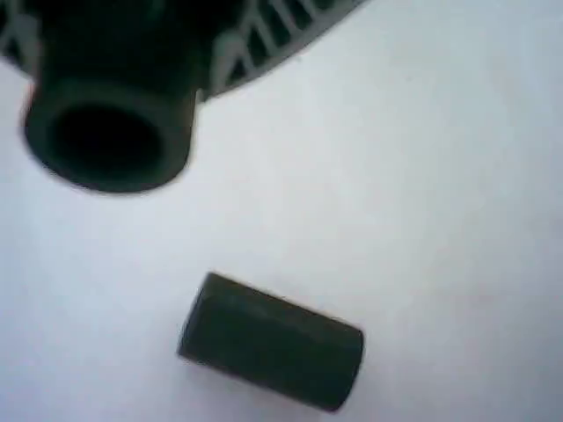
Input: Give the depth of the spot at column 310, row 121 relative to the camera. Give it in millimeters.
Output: 203
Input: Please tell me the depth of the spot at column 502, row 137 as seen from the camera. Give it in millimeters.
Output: 198
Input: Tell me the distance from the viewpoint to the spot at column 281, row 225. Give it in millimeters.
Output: 226
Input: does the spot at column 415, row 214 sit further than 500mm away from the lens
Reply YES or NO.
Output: NO
